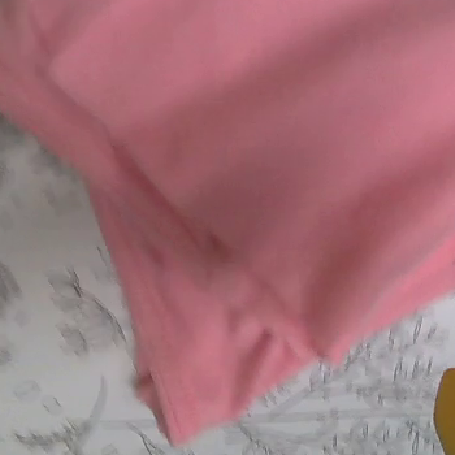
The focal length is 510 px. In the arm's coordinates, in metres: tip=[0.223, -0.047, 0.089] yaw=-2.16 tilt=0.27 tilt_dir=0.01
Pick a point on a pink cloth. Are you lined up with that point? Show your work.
Pink cloth: pixel (316, 104)
Where the gripper would land: (219, 265)
Error right in the image ≈ 0.028 m
Error up in the image ≈ 0.050 m
Image right, in the arm's axes = (cos(yaw), sin(yaw)) = (cos(-2.16), sin(-2.16)) = (-0.556, -0.831)
Image up, in the arm's axes = (-sin(yaw), cos(yaw)) = (0.831, -0.556)
Move = error right · image right + error up · image up = 0.028 · (-0.556, -0.831) + 0.050 · (0.831, -0.556) = (0.026, -0.051) m
Goal = tip + move = (0.223, -0.047) + (0.026, -0.051) = (0.249, -0.098) m
Length of the move = √(0.026² + (-0.051)²) = 0.057 m
Lined up (within 0.02 m)? 0.057 ≥ 0.02, so no
